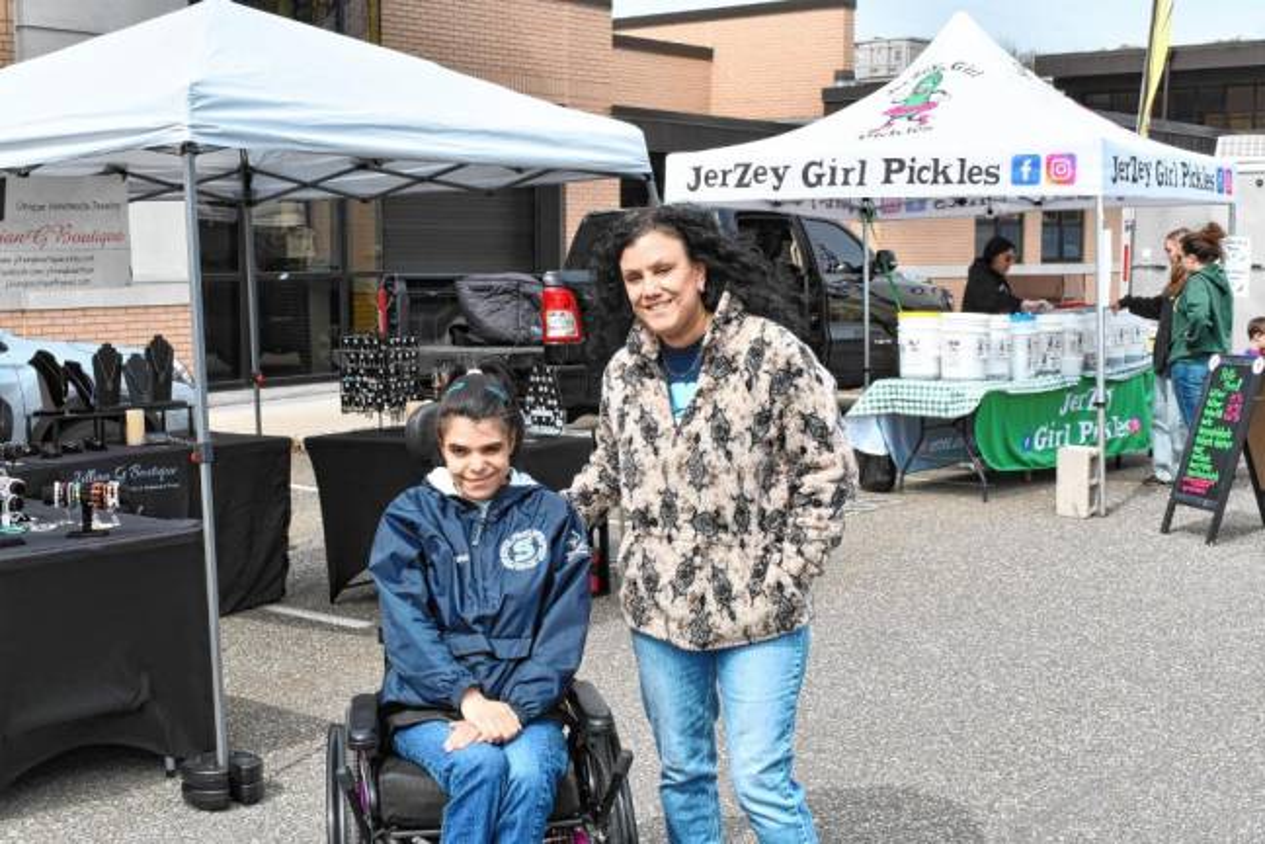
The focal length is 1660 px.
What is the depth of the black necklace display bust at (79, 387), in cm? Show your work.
Edges: (74, 361), (85, 409)
Real size ≈ 23.5 cm
Apparent size = √((85 − 74)² + (409 − 361)²) = 49 px
Distance = focal length × real size ÷ apparent size = 1660 × 23.5 ÷ 49 = 796.1 cm
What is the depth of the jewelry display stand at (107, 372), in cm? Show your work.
Edges: (106, 342), (106, 409)
Real size ≈ 30.8 cm
Apparent size = 409 − 342 = 67 px
Distance = focal length × real size ÷ apparent size = 1660 × 30.8 ÷ 67 = 763.1 cm
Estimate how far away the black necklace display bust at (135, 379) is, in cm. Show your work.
Edges: (134, 353), (141, 404)
Real size ≈ 23.9 cm
Apparent size = √((141 − 134)² + (404 − 353)²) = 51 px
Distance = focal length × real size ÷ apparent size = 1660 × 23.9 ÷ 51 = 777.9 cm
